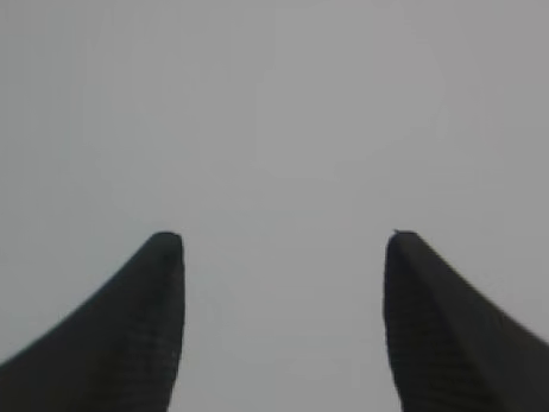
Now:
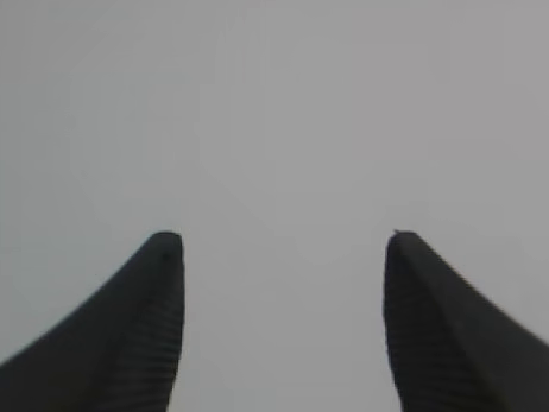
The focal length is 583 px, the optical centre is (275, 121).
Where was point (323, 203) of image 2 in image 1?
[480, 109]
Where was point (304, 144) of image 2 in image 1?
[435, 45]
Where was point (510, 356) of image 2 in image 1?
on the gripper
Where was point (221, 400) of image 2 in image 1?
hidden
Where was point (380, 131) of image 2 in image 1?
[525, 1]
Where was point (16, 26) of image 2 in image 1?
[64, 8]
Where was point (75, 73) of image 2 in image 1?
[144, 40]
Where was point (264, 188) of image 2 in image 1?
[402, 111]
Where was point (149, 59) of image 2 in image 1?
[221, 0]
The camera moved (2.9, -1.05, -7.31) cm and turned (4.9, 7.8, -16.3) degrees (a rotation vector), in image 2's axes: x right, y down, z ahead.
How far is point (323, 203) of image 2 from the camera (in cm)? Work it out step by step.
In image 1: (480, 109)
Lens distortion: small
Corrected for the turn = (480, 109) rotated by (-4.9, -7.8, 16.3) degrees = (385, 203)
Shift in x = 385 − 323 = 62 px
Pixels from centre = 385 − 275 = 110 px
Depth = (focal length × move right − pixels from centre × move ahead) ÷ shift = (583 × 2.9 − 110 × (-7.31)) ÷ 62 = (1690.7 − (-804.1)) ÷ 62 = 2494.8 ÷ 62 = 40.2 cm
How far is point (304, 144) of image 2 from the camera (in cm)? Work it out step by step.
In image 1: (435, 45)
Lens distortion: small
Corrected for the turn = (435, 45) rotated by (-4.9, -7.8, 16.3) degrees = (360, 131)
Shift in x = 360 − 304 = 56 px
Pixels from centre = 360 − 275 = 85 px
Depth = (focal length × move right − pixels from centre × move ahead) ÷ shift = (583 × 2.9 − 85 × (-7.31)) ÷ 56 = (1690.7 − (-621.35)) ÷ 56 = 2312.05 ÷ 56 = 41.3 cm
